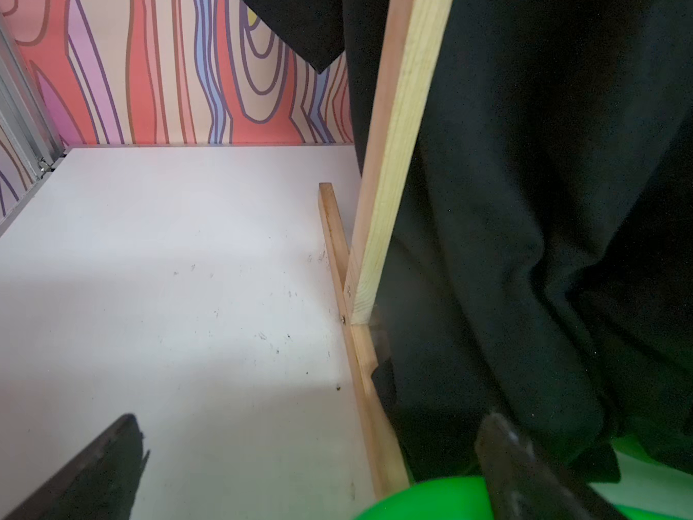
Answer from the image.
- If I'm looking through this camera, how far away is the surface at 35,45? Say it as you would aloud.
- thirty-two centimetres
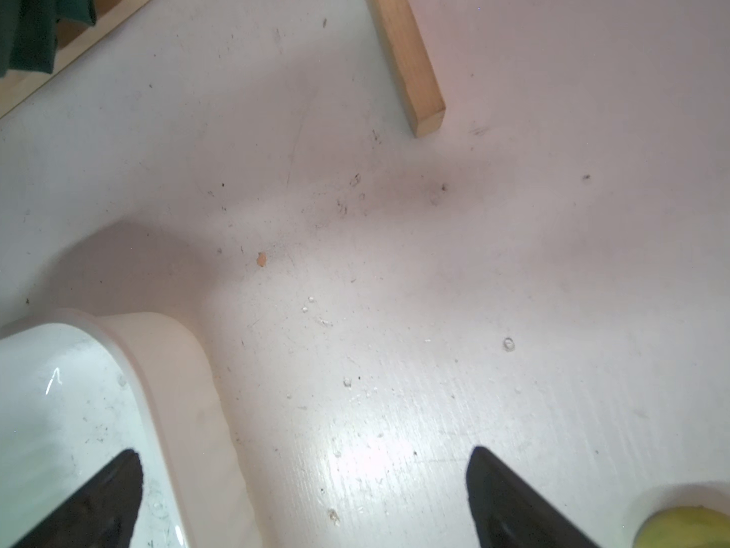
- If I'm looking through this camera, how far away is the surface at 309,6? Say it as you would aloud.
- seventeen centimetres
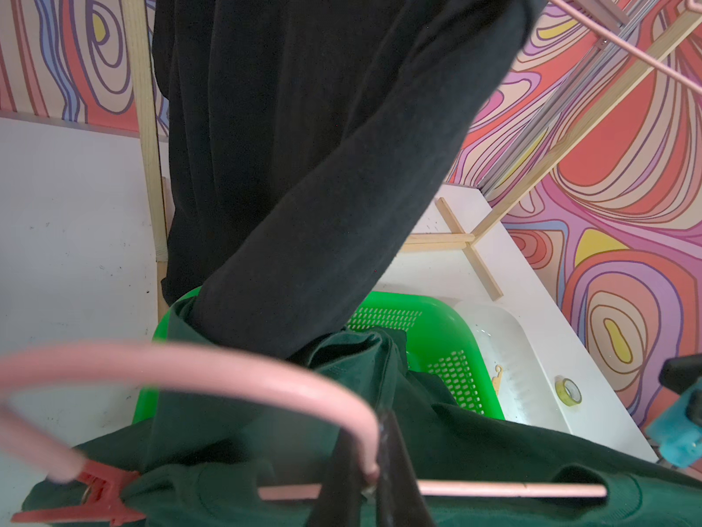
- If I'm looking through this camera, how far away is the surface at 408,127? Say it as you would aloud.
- eight centimetres
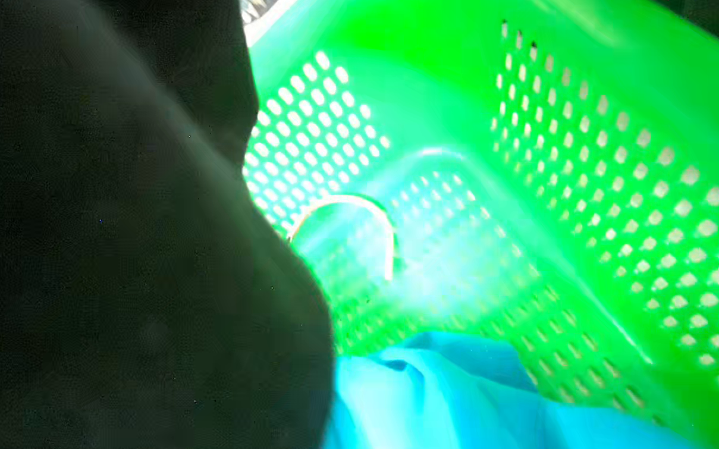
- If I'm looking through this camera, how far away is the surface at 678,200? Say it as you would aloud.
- fifteen centimetres
